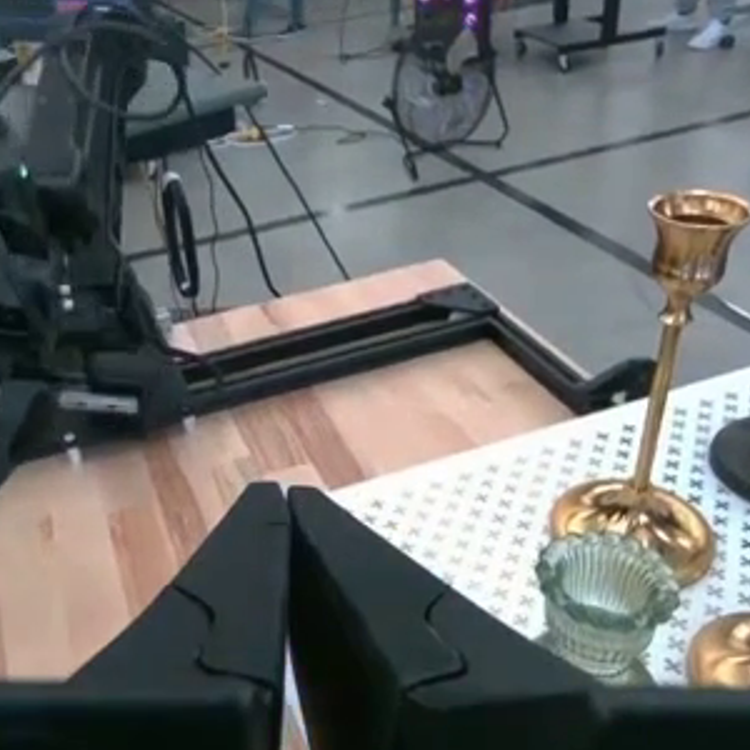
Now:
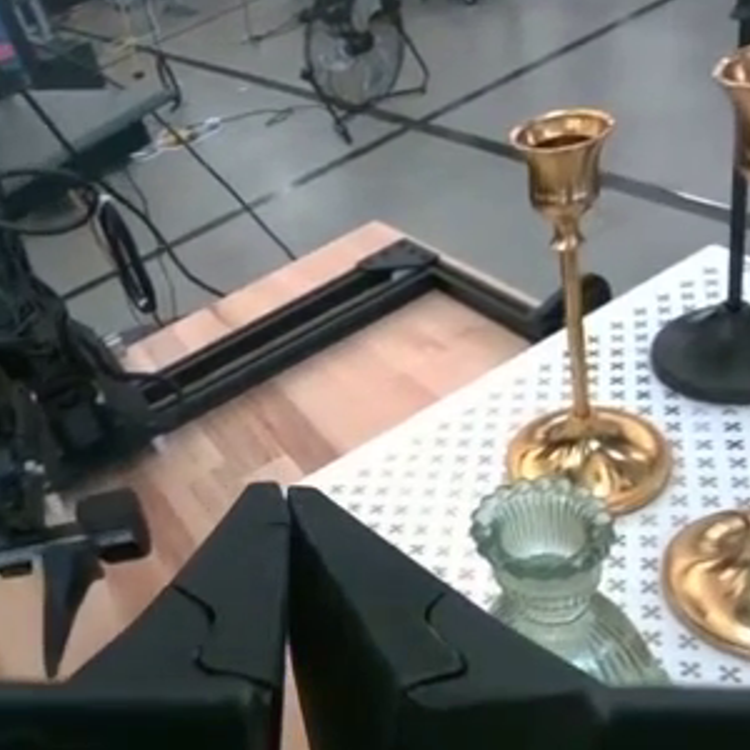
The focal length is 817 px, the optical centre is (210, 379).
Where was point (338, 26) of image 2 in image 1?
[431, 63]
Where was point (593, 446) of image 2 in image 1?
[642, 520]
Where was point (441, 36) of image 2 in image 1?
[528, 96]
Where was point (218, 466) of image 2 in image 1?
[243, 459]
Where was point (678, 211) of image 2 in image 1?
[725, 321]
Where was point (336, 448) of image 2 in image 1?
[363, 469]
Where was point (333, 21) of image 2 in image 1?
[427, 57]
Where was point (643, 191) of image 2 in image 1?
hidden
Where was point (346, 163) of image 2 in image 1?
[407, 198]
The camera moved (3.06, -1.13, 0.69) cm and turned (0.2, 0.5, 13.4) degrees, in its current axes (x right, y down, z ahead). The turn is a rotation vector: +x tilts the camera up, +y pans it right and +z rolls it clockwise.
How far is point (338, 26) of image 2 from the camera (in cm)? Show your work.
Same point in image 1: (431, 63)
Lens distortion: small
Corrected for the turn = (431, 63) rotated by (-0.2, -0.5, -13.4) degrees = (345, 25)
Shift in x = 345 - 338 = 7 px, too small to triangulate
Estimated depth ≈ 358.8 cm
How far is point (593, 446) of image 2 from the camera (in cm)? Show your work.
Same point in image 1: (642, 520)
Lens distortion: small
Corrected for the turn = (642, 520) rotated by (-0.2, -0.5, -13.4) degrees = (654, 420)
Shift in x = 654 - 593 = 61 px
Pixels from centre = 654 - 210 = 444 px
Depth = (focal length × move right - pixels from centre × move ahead) / shift = (817 × 3.06 - 444 × 0.69) / 61 = (2500.02 - 306.36) / 61 = 2193.66 / 61 = 36.0 cm
